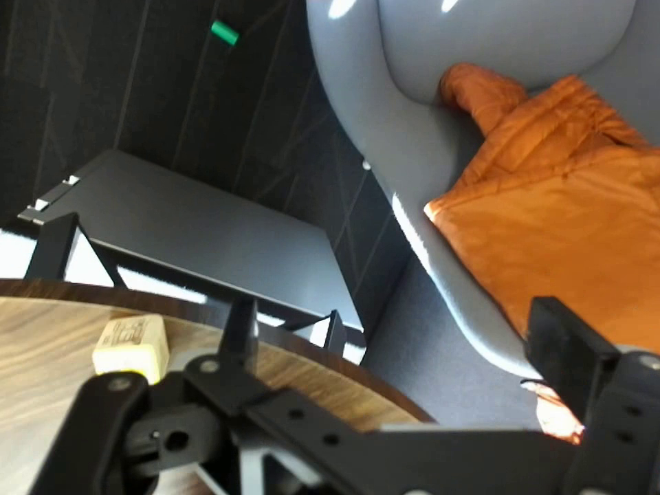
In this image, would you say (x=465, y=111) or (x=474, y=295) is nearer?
(x=474, y=295)

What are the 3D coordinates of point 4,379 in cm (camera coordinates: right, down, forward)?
(-18.2, 7.4, 27.1)

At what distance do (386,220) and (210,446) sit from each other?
130.5 centimetres

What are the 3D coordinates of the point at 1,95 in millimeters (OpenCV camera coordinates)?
(-771, -355, 1141)

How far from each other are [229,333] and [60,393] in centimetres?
20.7

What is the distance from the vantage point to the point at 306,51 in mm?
1206

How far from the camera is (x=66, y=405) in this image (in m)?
0.283

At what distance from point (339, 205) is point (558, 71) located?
0.609 meters

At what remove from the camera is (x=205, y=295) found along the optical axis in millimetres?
757

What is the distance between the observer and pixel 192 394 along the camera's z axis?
0.109m

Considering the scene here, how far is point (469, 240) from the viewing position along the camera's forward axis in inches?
27.69

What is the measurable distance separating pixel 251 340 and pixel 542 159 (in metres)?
0.699

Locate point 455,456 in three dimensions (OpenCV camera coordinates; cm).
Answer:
(2.2, 3.7, 9.0)

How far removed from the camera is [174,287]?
74.1 cm

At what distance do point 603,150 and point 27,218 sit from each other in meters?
0.806

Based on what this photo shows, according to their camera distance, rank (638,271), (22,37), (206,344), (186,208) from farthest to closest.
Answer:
(22,37), (186,208), (638,271), (206,344)

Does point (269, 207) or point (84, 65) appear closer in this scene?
point (84, 65)

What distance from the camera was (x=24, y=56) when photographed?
3.668 feet

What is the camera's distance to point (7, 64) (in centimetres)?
111.8

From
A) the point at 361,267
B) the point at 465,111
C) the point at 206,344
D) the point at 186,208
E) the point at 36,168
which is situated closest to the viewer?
the point at 206,344

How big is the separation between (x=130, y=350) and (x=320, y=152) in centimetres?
110.3

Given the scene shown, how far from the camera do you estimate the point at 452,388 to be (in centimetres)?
113.8

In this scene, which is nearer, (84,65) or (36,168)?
(84,65)
